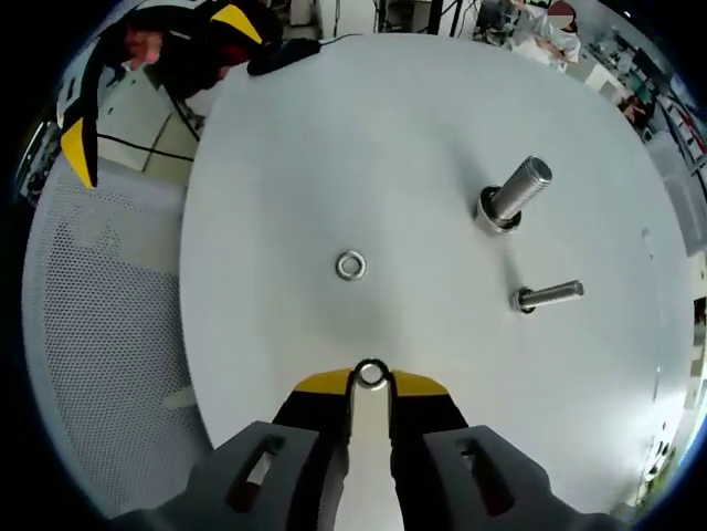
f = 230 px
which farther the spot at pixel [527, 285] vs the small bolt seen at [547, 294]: the spot at pixel [527, 285]
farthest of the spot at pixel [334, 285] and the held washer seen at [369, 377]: the spot at pixel [334, 285]
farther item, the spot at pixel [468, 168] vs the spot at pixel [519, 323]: the spot at pixel [468, 168]
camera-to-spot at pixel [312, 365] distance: 0.138m
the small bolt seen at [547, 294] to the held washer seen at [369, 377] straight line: 0.117m
